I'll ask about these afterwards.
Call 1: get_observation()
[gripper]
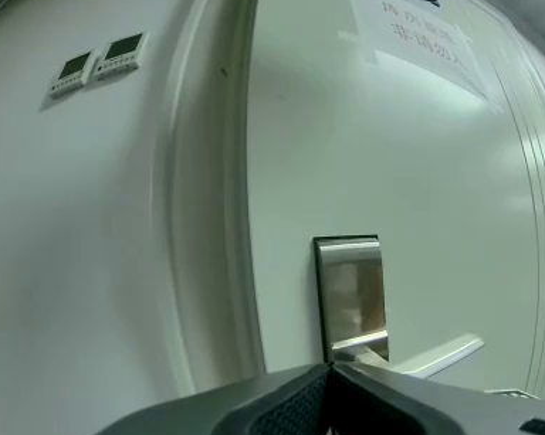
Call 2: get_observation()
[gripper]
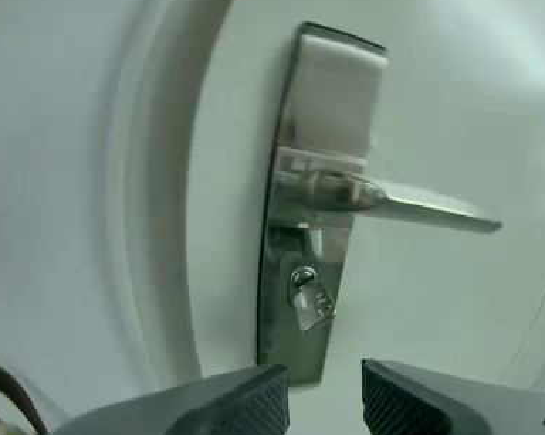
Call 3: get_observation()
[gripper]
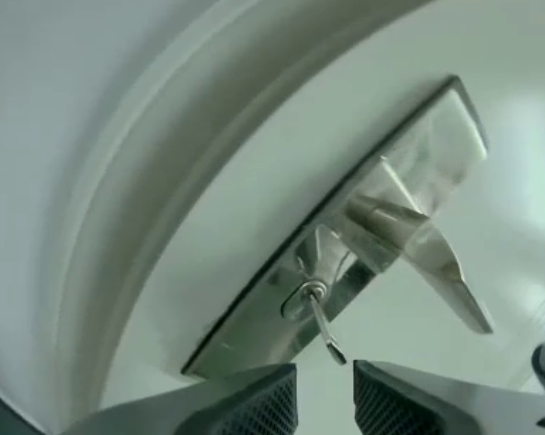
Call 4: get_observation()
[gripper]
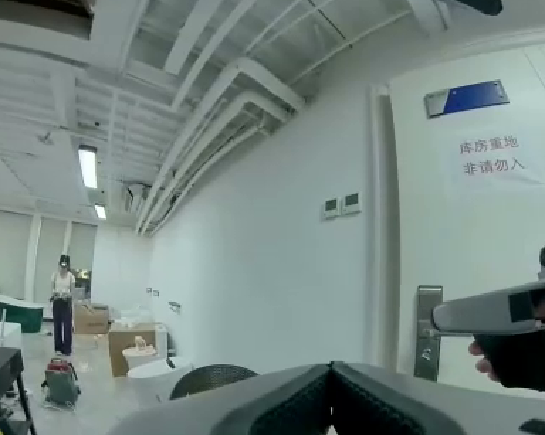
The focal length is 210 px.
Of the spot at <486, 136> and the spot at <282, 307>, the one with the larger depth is the spot at <282, 307>.
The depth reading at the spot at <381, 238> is 70 cm.
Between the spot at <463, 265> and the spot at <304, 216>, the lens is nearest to the spot at <463, 265>.
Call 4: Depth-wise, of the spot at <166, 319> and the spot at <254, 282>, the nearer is the spot at <254, 282>.
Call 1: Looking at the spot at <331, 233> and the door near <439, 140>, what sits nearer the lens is the spot at <331, 233>.
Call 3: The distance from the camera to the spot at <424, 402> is 4 cm.
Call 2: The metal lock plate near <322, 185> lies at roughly 15 cm from the camera.
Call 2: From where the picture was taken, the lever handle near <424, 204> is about 15 cm away.
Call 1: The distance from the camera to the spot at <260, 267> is 19 cm.
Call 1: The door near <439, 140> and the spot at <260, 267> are 29 cm apart.
